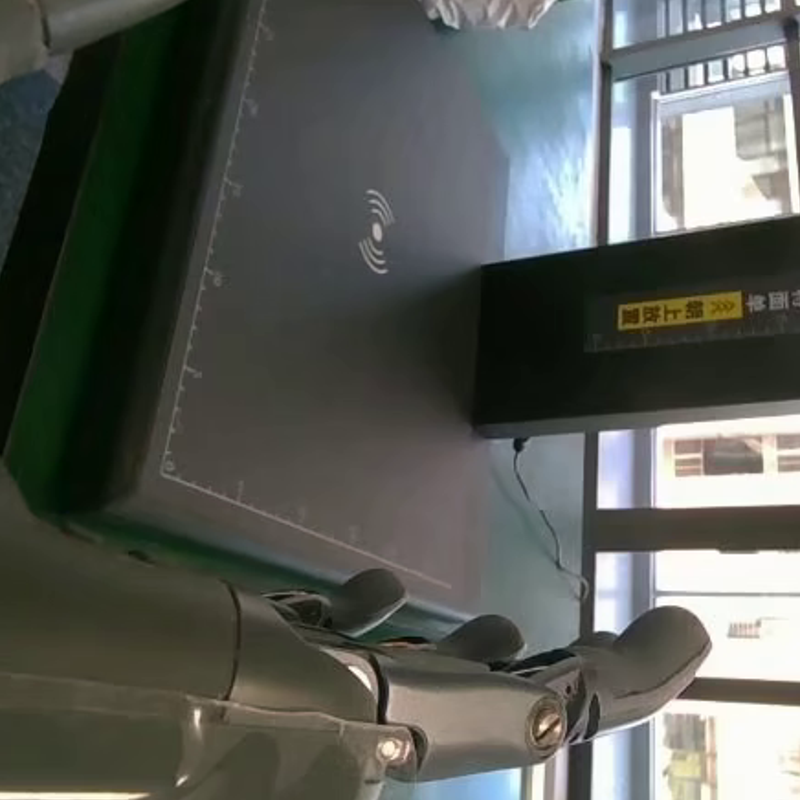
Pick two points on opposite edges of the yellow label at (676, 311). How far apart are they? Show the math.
True size: about 9.1 cm
Opposite edges: (616, 318), (742, 304)
Size in the image = sqrt((742 - 616)^2 + (318 - 304)^2) = 127 px
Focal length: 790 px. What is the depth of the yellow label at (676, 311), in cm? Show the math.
Distance from the camera = focal length * true size / size in the image = 790 * 9.1 / 127 = 56.6 cm
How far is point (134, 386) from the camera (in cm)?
31.3
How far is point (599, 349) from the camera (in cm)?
59.5
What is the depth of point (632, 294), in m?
0.599
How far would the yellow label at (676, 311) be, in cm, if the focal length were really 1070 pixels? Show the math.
Distance from the camera = focal length * true size / size in the image = 1070 * 9.1 / 127 = 76.7 cm
